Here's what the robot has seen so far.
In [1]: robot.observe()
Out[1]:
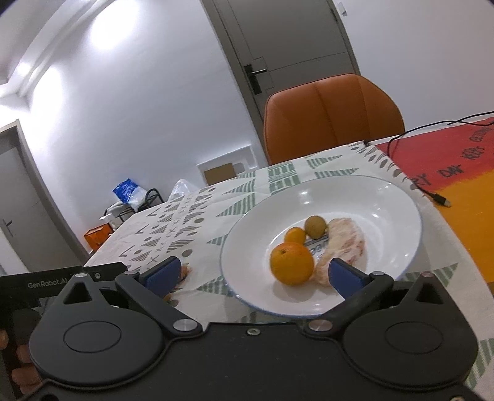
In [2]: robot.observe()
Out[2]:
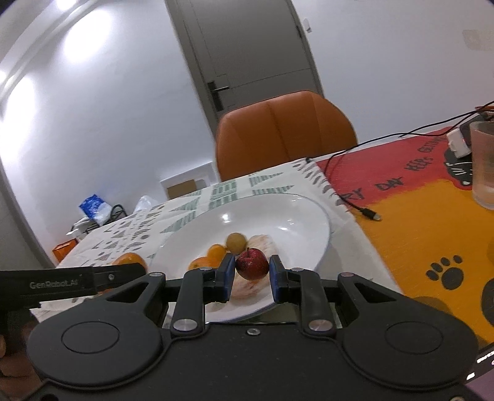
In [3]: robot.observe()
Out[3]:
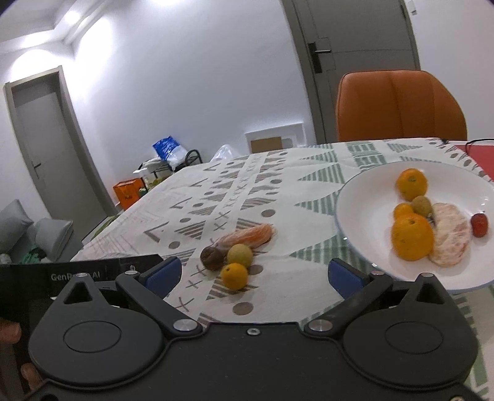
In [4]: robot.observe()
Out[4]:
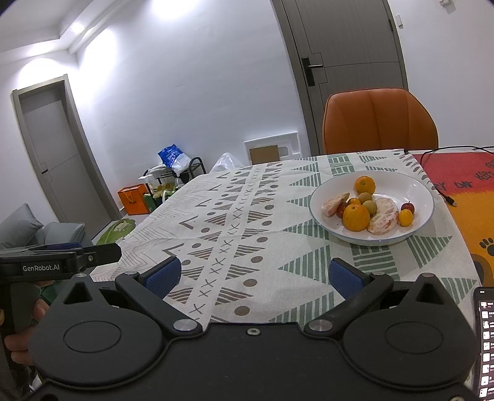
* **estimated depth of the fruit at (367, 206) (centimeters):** 32.1
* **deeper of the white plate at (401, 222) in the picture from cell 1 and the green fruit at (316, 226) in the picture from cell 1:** green fruit
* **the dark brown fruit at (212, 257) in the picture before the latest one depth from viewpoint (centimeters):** 22.7
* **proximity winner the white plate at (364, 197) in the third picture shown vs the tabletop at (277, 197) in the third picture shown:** white plate
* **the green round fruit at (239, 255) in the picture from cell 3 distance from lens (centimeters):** 21.8
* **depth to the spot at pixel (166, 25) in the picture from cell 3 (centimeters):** 137.8
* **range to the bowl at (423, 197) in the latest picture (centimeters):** 29.0
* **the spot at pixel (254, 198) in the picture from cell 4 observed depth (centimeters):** 48.3
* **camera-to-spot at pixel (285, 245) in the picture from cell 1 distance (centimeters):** 20.6
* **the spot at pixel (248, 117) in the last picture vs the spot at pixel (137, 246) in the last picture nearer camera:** spot at pixel (137, 246) in the last picture
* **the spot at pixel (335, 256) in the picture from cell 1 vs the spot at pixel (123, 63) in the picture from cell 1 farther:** spot at pixel (123, 63) in the picture from cell 1
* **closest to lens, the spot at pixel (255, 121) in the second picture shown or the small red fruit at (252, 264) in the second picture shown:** small red fruit at (252, 264) in the second picture shown
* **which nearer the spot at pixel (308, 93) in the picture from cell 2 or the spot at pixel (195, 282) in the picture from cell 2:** spot at pixel (195, 282) in the picture from cell 2
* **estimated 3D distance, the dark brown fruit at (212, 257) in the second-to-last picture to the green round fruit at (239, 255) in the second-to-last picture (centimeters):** 3.0
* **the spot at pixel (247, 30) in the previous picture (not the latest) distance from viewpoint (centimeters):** 130.2
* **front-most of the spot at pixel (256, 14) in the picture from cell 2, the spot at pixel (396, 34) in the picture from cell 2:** spot at pixel (396, 34) in the picture from cell 2
